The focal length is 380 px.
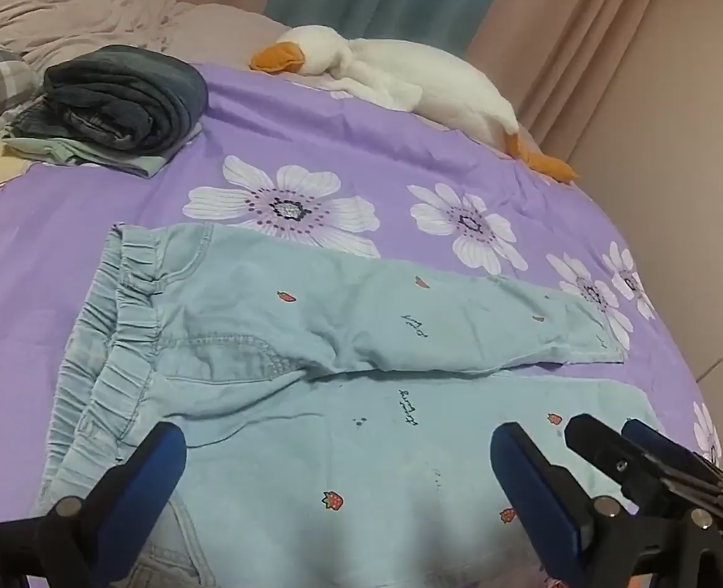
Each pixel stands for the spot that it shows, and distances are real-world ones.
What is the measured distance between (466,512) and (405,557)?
63 millimetres

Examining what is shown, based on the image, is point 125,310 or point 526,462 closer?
point 526,462

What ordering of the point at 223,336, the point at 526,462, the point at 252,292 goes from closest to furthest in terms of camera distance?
the point at 526,462 → the point at 223,336 → the point at 252,292

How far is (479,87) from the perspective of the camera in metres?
0.811

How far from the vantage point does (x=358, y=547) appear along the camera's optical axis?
0.190 meters

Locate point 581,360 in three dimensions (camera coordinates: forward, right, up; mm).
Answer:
(453, 301, -86)

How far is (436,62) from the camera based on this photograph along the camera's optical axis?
0.784m

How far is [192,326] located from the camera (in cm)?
24.1

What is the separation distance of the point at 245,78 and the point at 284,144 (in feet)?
0.509

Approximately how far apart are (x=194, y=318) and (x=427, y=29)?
139.5cm

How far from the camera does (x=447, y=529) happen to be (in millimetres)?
220

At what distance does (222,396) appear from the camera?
8.48 inches

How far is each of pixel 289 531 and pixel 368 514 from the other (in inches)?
2.13

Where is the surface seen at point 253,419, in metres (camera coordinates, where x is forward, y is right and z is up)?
(0.226, -0.068, -0.079)

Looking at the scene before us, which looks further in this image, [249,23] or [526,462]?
[249,23]

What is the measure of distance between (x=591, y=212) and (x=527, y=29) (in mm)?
925

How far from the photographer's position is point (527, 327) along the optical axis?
381 mm

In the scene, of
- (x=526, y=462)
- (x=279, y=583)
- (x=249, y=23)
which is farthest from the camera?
(x=249, y=23)

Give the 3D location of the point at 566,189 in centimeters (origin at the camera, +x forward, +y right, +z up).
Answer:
(87.6, 53.8, 28.0)

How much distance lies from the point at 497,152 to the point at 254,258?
2.431 ft

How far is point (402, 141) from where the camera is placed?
65.1 cm

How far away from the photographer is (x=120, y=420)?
0.170 m

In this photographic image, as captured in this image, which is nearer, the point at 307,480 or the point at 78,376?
the point at 78,376
